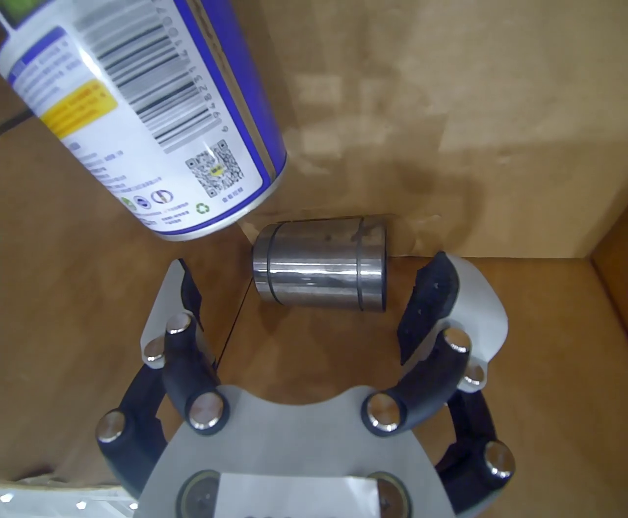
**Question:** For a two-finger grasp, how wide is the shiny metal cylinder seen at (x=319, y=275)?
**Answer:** 5.0 centimetres.

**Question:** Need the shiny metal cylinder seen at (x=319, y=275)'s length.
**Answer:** 7.5 centimetres.

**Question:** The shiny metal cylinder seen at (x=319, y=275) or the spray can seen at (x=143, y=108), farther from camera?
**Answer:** The shiny metal cylinder.

